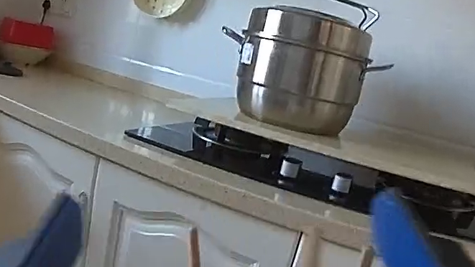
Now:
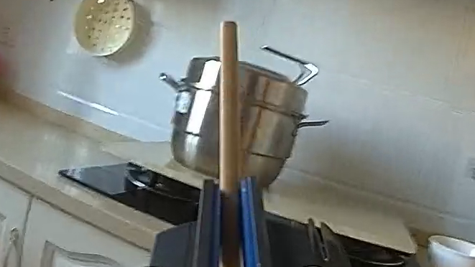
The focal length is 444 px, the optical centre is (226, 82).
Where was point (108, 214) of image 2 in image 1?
[179, 169]
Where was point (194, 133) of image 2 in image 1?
[260, 84]
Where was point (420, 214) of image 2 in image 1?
out of view
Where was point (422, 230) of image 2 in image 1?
out of view
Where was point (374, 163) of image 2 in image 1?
[442, 108]
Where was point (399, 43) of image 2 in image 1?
out of view
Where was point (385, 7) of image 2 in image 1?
out of view
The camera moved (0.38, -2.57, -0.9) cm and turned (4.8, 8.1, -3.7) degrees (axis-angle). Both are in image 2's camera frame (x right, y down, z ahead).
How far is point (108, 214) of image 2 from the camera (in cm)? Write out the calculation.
In image 1: (179, 169)
Lens distortion: too large to triangulate
Estimated depth ≈ 71.8 cm
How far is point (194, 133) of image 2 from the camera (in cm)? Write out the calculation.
In image 1: (260, 84)
Lens distortion: small
Corrected for the turn = (260, 84) rotated by (-4.8, -8.1, 3.7) degrees = (196, 121)
Parallax in y = 121 - 133 = -12 px
Pixels from centre = 121 - 82 = 39 px
Depth = (focal length × move down - pixels from centre × move ahead) / parallax = (444 × (-2.57) - 39 × (-0.9)) / (-12) = (-1141.08 - (-35.1)) / (-12) = -1105.98 / (-12) = 92.2 cm
